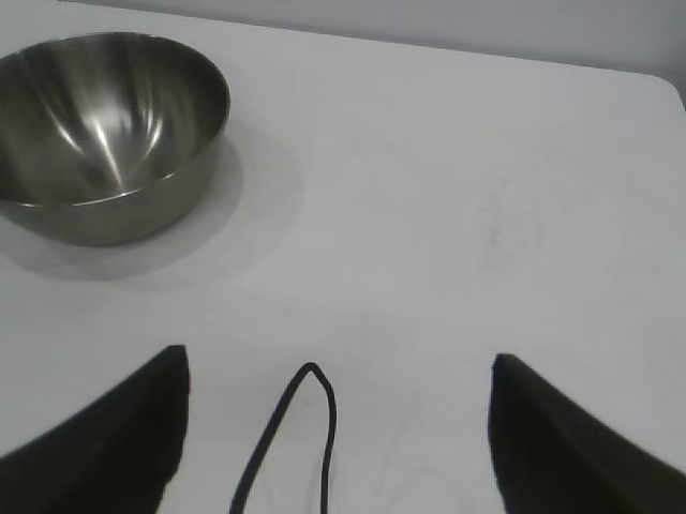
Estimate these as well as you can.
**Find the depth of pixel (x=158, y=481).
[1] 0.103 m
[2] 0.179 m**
[1] 0.103 m

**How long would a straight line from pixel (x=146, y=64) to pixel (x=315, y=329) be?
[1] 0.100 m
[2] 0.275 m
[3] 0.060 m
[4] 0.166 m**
[2] 0.275 m

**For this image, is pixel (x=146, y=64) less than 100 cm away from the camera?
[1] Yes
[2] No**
[1] Yes

